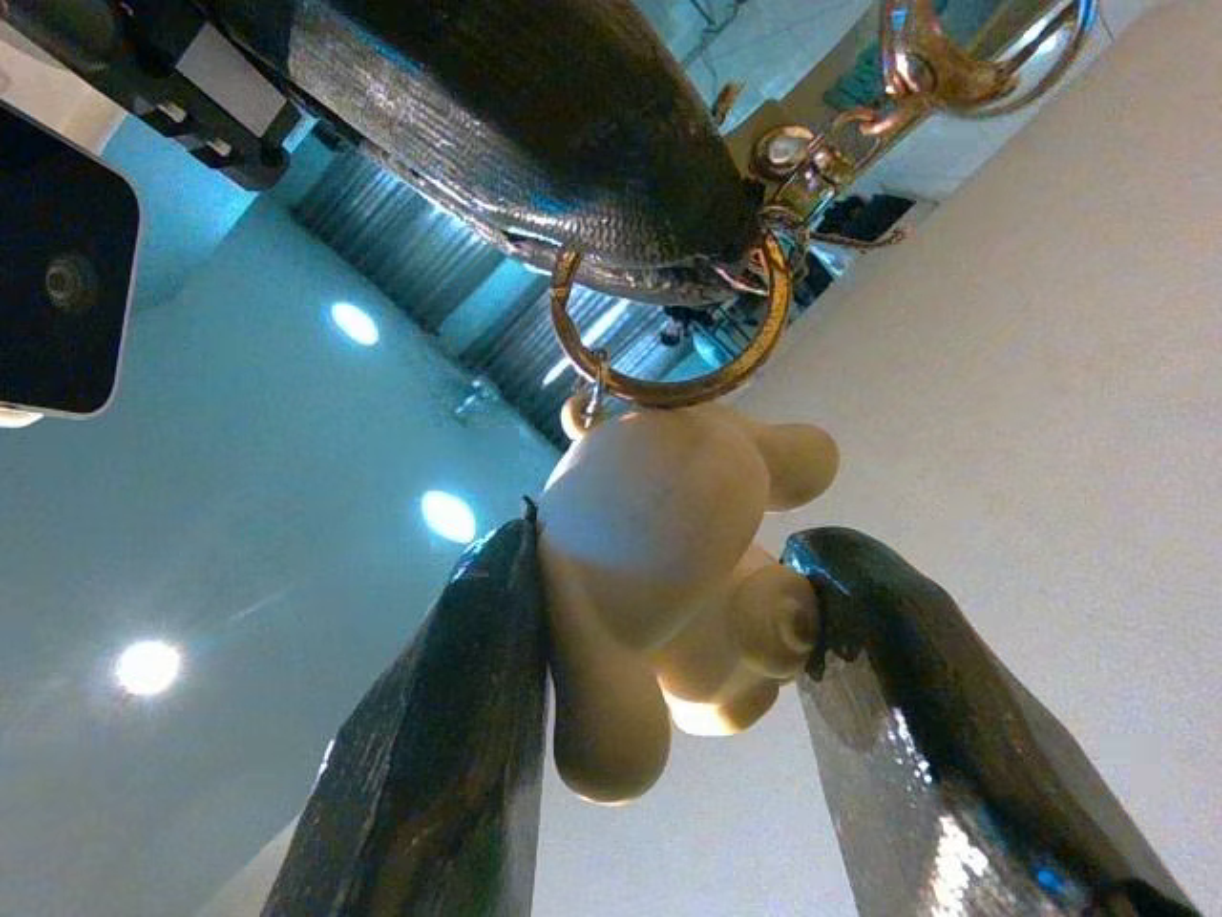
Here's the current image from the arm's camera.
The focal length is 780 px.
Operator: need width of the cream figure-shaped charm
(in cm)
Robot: 2.9 cm
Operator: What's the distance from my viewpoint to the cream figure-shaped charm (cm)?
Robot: 8.5 cm
